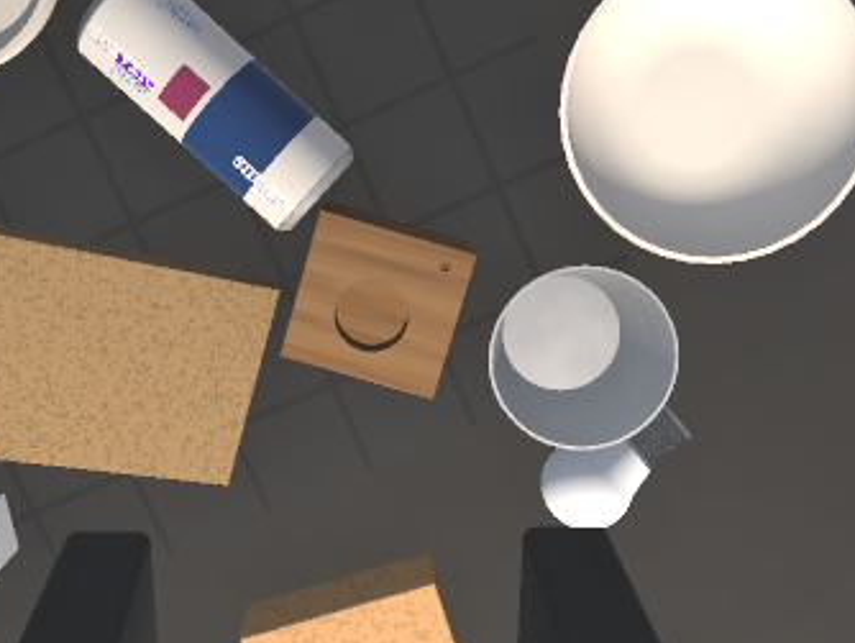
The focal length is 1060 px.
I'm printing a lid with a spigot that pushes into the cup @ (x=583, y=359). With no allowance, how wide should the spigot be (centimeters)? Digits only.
8.1
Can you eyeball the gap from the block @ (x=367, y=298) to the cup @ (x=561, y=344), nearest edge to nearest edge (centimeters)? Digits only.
1.7
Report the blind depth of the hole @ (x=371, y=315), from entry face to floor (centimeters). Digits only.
1.8
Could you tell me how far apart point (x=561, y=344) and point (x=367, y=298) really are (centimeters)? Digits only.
10.7
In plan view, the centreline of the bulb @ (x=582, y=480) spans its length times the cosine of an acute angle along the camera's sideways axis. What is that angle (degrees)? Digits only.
39
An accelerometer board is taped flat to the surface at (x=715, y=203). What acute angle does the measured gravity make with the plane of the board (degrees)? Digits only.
58
